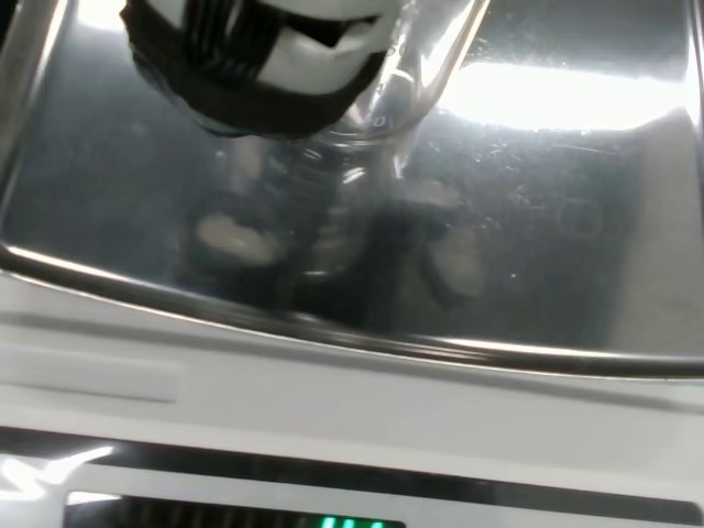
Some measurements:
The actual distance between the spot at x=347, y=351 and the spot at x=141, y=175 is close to 6 centimetres.
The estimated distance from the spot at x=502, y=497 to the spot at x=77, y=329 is 10 centimetres.
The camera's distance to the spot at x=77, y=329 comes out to 15 centimetres.
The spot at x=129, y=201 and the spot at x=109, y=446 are 5 centimetres apart.
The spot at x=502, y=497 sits 16 centimetres from the camera.
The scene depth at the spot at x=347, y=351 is 16 centimetres.
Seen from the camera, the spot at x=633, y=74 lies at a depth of 19 centimetres.
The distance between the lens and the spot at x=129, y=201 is 15 centimetres.
